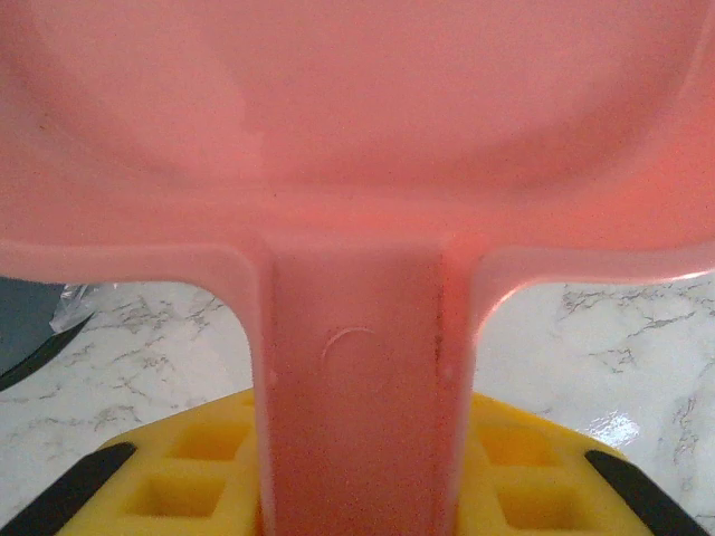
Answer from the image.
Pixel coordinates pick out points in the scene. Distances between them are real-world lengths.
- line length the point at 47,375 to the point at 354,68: 10.2 inches
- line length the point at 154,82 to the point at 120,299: 8.0 inches
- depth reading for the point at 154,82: 3.1 inches
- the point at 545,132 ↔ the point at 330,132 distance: 1.5 inches
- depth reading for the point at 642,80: 2.9 inches
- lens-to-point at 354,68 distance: 3.1 inches
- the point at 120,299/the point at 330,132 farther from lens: The point at 120,299
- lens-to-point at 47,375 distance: 9.6 inches
